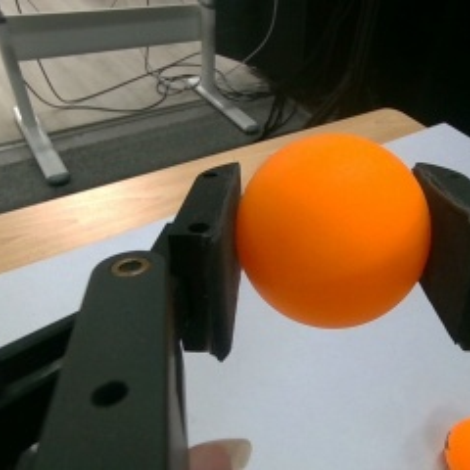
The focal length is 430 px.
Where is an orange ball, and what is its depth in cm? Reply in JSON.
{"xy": [331, 220], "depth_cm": 9.1}
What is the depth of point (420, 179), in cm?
10.7
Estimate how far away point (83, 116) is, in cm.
177.8
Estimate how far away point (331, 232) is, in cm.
9.0
